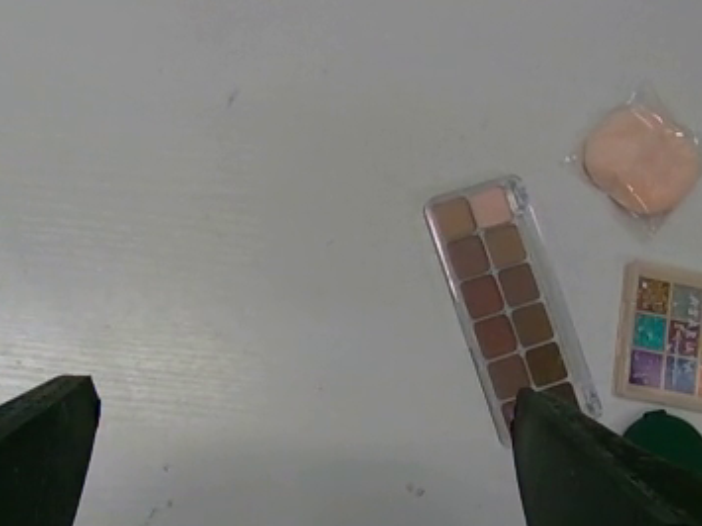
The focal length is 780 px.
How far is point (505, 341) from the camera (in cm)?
38.7
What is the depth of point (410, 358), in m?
0.381
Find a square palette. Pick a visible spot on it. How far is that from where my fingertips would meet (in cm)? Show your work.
Where the fingertips would meet: pixel (298, 400), depth ≈ 14.9 cm
Square palette: pixel (513, 315), depth ≈ 39.0 cm
Ahead = object depth - fingertip depth = 39.0 - 14.9 = 24.1 cm
Right of the fingertips ≈ 9.8 cm
Down from the fingertips ≈ -1.6 cm
Total distance = sqrt(ahead^2 + right^2 + down^2) = sqrt(24.1^2 + 9.8^2 + (-1.6)^2) = 26.1 cm
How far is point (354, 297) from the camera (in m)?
0.381
